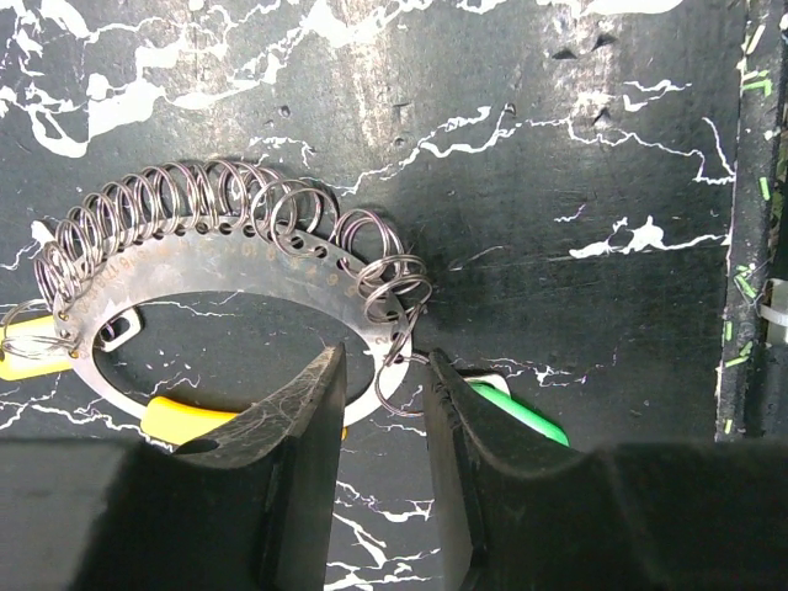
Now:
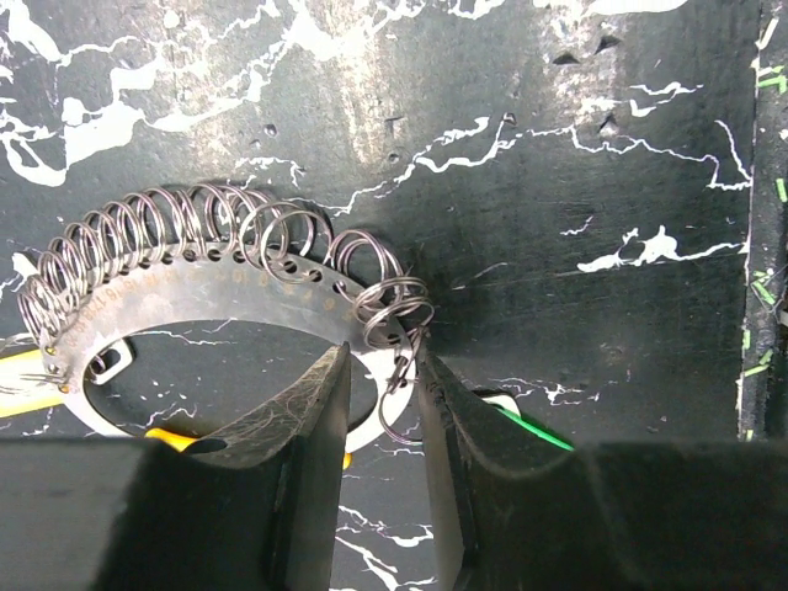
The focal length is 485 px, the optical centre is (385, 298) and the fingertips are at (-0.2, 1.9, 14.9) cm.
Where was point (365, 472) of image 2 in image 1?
[359, 446]
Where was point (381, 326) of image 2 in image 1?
[380, 303]
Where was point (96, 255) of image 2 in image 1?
[113, 225]
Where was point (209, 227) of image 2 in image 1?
[222, 201]
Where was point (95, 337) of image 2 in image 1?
[107, 305]
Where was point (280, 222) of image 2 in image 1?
[289, 198]
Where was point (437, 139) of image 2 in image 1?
[441, 126]
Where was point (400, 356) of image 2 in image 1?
[398, 332]
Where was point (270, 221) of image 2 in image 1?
[280, 197]
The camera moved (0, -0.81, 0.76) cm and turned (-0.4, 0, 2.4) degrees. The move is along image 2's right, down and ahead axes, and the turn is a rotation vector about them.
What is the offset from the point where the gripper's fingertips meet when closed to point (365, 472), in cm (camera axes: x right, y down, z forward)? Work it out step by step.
In image 1: (359, 446)
Lens distortion: small
With the camera's turn undone = (359, 446) rotated by (0.4, 0, -2.4) degrees = (365, 443)
Shift in y = 443 - 472 = -29 px
Pixels from centre = 443 - 298 = 145 px
Depth = (focal length * move down - pixels from centre * move ahead) / shift = (485 * (-0.81) - 145 * 0.76) / (-29) = (-392.85 - 110.2) / (-29) = -503.05 / (-29) = 17.3 cm
Right of the camera = (x - centre x) * depth / focal length = (365 - 385) * 17.3 / 485 = -0.7 cm
Down from the camera = (y - centre y) * depth / focal length = (472 - 298) * 17.3 / 485 = 6.2 cm
Offset = (right, down, depth) - fingertips = (-0.7, 6.2, 17.3) - (-0.2, 1.9, 14.9) = (-0.5, 4.3, 2.4) cm
Between the fingers? no
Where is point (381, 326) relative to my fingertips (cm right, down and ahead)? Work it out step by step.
In image 1: (380, 303)
Lens distortion: small
With the camera's turn undone = (380, 303) rotated by (0.4, 0, -2.4) degrees = (380, 300)
Shift in y = 300 - 326 = -26 px
Pixels from centre = 300 - 298 = 2 px
Depth = (focal length * move down - pixels from centre * move ahead) / shift = (485 * (-0.81) - 2 * 0.76) / (-26) = (-392.85 - 1.52) / (-26) = -394.37 / (-26) = 15.2 cm
Right of the camera = (x - centre x) * depth / focal length = (381 - 385) * 15.2 / 485 = -0.1 cm
Down from the camera = (y - centre y) * depth / focal length = (326 - 298) * 15.2 / 485 = 0.9 cm
Offset = (right, down, depth) - fingertips = (-0.1, 0.9, 15.2) - (-0.2, 1.9, 14.9) = (0.1, -1.0, 0.3) cm
Between the fingers? maybe
